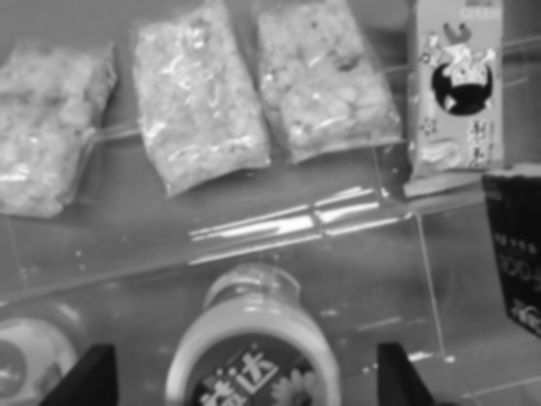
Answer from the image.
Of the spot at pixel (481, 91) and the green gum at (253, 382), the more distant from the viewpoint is the spot at pixel (481, 91).
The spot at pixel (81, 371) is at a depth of 0.122 metres.
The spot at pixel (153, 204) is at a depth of 0.301 metres.
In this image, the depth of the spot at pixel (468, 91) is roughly 0.236 metres.
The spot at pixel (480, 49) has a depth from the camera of 0.235 metres.
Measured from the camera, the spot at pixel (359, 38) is 0.265 metres away.
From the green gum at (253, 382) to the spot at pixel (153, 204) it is 0.187 metres.
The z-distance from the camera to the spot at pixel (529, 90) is 0.301 metres.
